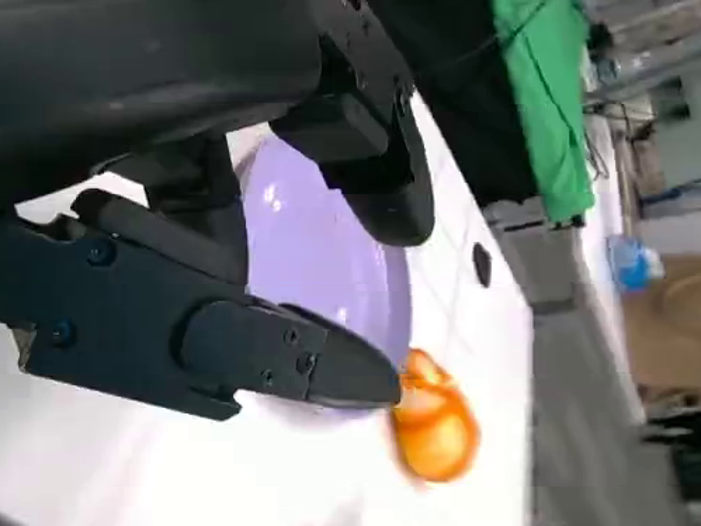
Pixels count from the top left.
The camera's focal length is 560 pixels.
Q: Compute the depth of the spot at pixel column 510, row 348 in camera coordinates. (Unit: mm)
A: 753 mm
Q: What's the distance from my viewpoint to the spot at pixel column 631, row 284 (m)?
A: 1.227 m
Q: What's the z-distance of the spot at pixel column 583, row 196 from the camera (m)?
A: 0.889 m
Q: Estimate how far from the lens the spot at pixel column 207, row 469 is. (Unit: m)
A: 0.280 m
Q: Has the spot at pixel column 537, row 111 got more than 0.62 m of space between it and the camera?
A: yes
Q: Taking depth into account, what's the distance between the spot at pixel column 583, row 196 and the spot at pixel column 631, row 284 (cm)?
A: 44.3 cm
